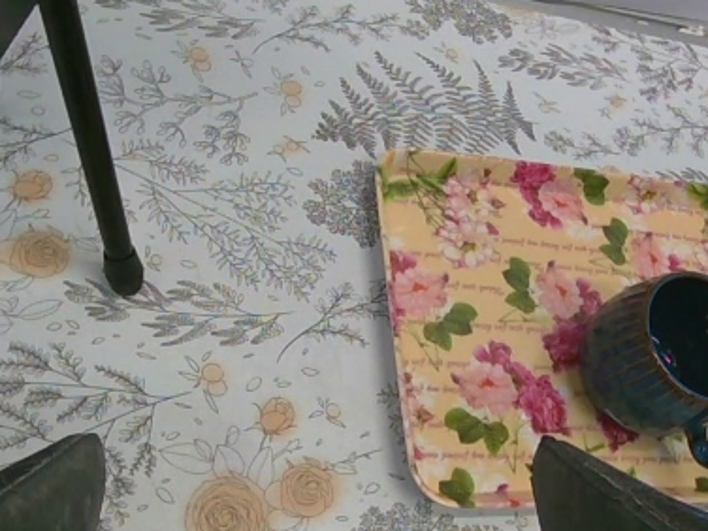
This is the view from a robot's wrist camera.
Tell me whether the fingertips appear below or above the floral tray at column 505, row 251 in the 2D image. Below
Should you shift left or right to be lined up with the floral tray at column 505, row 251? Right
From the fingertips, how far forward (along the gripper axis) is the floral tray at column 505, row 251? 256 millimetres
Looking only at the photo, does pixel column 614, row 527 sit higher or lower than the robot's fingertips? Lower
